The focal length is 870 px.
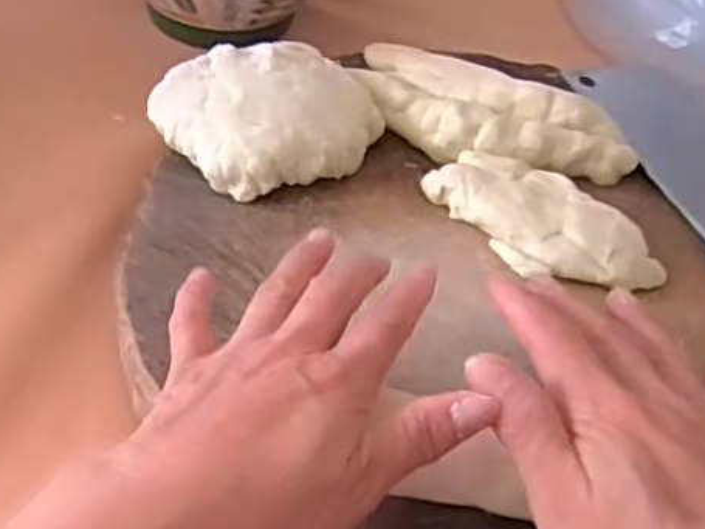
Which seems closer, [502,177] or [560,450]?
[560,450]

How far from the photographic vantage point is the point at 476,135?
1.510 feet

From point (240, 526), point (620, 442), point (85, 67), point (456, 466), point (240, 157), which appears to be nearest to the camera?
point (240, 526)

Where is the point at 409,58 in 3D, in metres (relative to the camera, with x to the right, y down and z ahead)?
(0.032, -0.117, 0.511)

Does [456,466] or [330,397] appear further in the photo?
[456,466]

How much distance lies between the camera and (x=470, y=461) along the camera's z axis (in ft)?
1.05

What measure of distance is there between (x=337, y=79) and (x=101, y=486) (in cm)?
27.7

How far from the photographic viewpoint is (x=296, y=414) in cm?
27.0

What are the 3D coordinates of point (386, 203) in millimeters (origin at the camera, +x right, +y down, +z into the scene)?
(16, -30, 444)

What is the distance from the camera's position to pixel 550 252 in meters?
0.42

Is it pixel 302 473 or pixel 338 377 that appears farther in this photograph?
pixel 338 377

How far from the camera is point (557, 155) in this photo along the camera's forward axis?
46.6 centimetres

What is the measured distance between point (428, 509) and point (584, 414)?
7.4cm

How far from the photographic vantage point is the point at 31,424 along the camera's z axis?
36.7 centimetres

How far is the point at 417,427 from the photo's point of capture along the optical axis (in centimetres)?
28.3

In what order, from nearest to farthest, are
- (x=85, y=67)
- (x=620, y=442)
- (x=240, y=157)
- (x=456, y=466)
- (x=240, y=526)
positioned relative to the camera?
(x=240, y=526), (x=620, y=442), (x=456, y=466), (x=240, y=157), (x=85, y=67)

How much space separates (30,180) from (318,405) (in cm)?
26.8

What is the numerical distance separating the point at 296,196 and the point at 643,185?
0.595 feet

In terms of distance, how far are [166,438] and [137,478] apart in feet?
0.06

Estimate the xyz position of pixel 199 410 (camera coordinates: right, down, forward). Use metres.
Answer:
(-0.048, 0.046, 0.269)

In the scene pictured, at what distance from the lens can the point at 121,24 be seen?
59.3cm

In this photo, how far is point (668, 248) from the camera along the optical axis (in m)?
0.45

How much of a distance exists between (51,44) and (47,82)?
4.2cm
